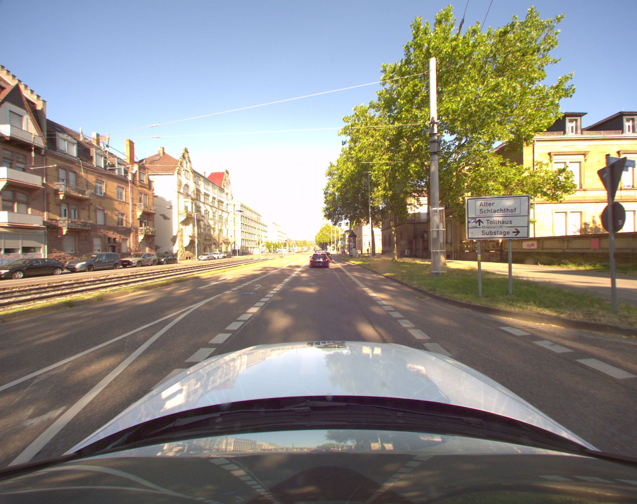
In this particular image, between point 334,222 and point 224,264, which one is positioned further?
point 334,222

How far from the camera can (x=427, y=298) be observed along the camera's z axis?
789 centimetres

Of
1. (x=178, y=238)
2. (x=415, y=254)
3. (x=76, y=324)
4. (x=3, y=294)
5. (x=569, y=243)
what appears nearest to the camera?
(x=76, y=324)

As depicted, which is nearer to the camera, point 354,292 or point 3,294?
point 354,292

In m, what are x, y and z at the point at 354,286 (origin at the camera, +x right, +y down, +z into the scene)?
(1.43, 1.56, 10.65)

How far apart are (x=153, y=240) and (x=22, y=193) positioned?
16.6m

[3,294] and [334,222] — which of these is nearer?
[3,294]

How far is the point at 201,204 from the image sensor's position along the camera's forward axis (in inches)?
2106

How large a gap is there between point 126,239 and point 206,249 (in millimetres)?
22817

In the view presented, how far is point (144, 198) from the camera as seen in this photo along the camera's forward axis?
3600 cm

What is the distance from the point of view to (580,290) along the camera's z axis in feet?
23.5

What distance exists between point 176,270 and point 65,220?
13.1 meters

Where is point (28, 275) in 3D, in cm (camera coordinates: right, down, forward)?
(-2189, 187, 1774)

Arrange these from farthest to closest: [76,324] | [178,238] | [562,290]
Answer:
1. [178,238]
2. [562,290]
3. [76,324]

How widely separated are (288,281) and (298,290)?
3.23 meters

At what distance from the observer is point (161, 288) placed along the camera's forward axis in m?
10.0

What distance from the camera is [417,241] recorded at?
114 ft

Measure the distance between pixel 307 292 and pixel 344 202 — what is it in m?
25.4

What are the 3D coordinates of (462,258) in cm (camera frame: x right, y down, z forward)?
(1374, 75, 2349)

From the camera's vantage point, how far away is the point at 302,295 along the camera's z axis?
8.35 m

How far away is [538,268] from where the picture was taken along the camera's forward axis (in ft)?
42.3

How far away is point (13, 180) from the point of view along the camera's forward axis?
20119 millimetres

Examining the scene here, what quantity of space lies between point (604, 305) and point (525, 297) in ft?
4.71
